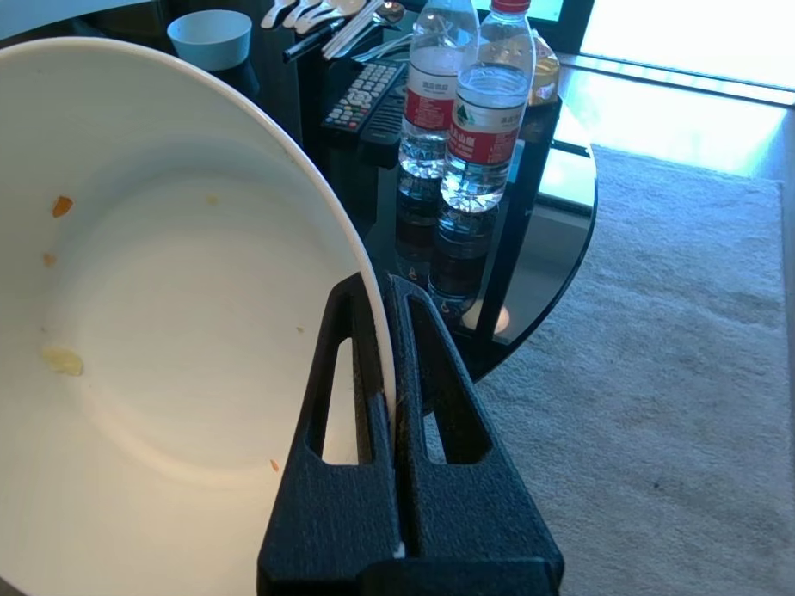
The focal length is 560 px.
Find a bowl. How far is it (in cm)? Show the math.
Location: (207, 33)
Opposite edges: (171, 40), (249, 40)
Span in the image = 249 - 171 = 78 px
True span ≈ 10.8 cm
Distance = focal length * true span / span in the image = 560 * 10.8 / 78 = 77.5 cm
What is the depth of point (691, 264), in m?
1.130
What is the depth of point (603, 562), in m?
0.755
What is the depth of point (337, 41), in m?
0.834
